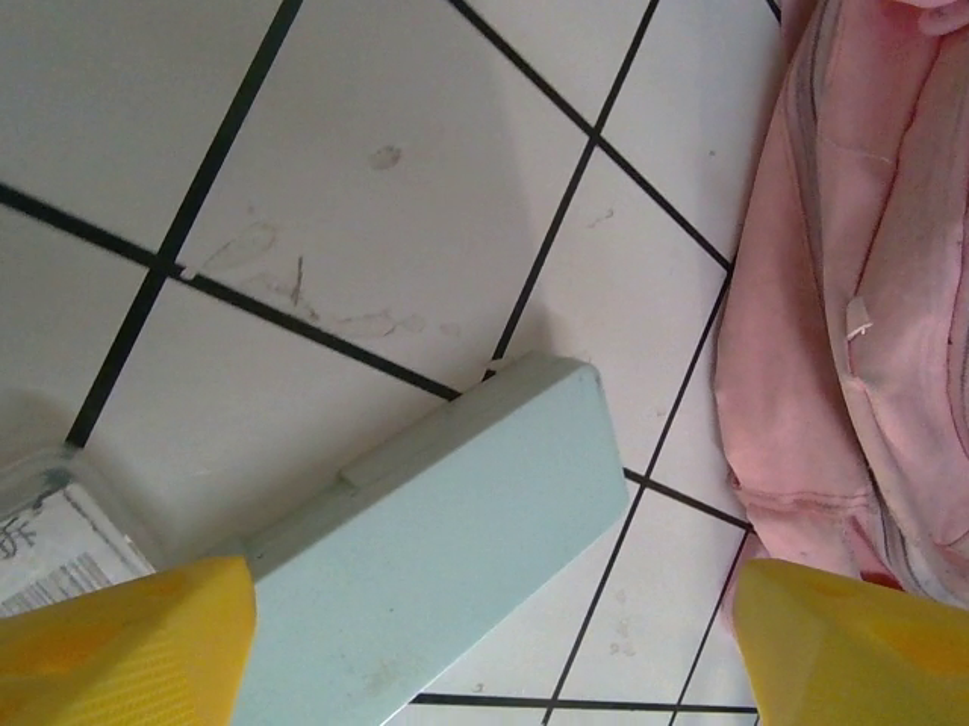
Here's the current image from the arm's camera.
| the case at 439,560 depth along approach from the gripper tips | 5.8 cm. |
| left/right shift for the case at 439,560 | Left by 1.4 cm. |
